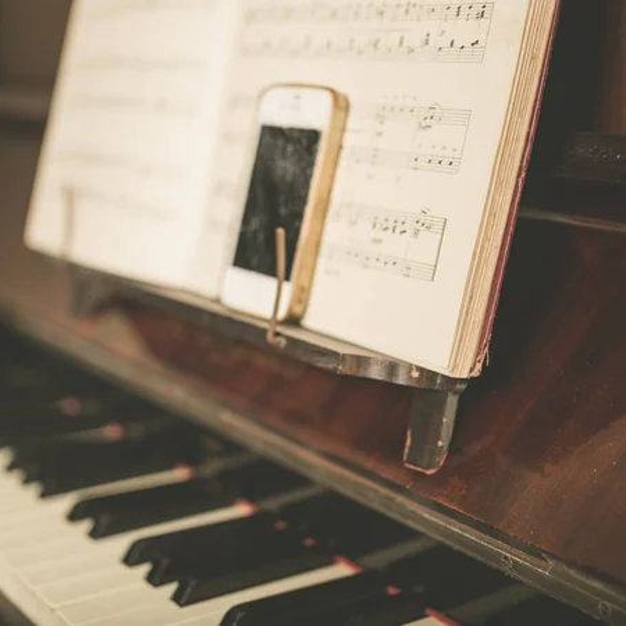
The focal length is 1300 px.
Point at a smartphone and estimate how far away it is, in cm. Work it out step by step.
Pixel: (285, 199)
Edge pixels: (260, 316), (310, 88)
Size in the image = sqrt((310 - 260)^2 + (316 - 88)^2) = 233 px
Real size: about 11.9 cm
Distance = focal length * real size / size in the image = 1300 * 11.9 / 233 = 66.4 cm
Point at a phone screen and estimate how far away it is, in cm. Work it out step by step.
Pixel: (277, 198)
Edge pixels: (258, 271), (294, 128)
Size in the image = sqrt((294 - 258)^2 + (271 - 128)^2) = 147 px
Real size: about 7.6 cm
Distance = focal length * real size / size in the image = 1300 * 7.6 / 147 = 67.2 cm
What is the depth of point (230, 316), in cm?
67.6
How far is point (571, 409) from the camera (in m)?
0.595
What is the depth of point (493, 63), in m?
0.573
